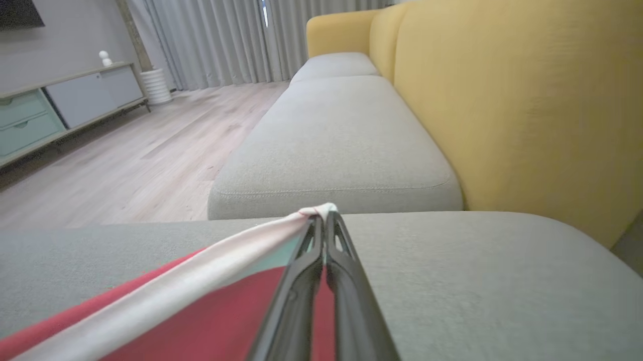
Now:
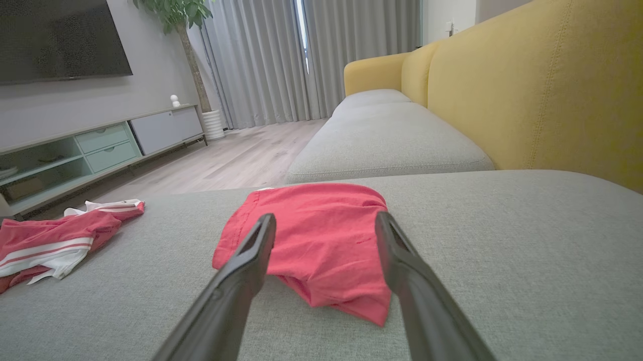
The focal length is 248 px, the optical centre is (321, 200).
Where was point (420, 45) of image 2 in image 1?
[390, 3]
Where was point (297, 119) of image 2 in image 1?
[257, 80]
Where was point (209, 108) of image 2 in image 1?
[150, 66]
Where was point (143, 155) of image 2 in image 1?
[68, 129]
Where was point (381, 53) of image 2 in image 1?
[349, 6]
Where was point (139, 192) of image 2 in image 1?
[64, 176]
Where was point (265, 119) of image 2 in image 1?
[219, 79]
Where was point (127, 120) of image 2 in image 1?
[41, 87]
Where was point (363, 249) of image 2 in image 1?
out of view
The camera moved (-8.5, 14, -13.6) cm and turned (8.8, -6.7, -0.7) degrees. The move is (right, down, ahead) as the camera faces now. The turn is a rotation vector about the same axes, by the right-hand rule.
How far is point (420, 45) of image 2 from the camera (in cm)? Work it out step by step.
Match in image 1: (390, 3)
Lens distortion: small
Without the rotation = (390, 3) rotated by (-8.8, 6.7, 0.7) degrees = (416, 54)
Disparity in y = 54 - 45 = 9 px, too small to triangulate
Depth ≈ 315.1 cm
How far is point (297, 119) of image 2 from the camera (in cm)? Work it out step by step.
Match in image 1: (257, 80)
Lens distortion: small
Without the rotation = (257, 80) rotated by (-8.8, 6.7, 0.7) degrees = (291, 126)
Disparity in y = 126 - 119 = 7 px, too small to triangulate
Depth ≈ 384.4 cm
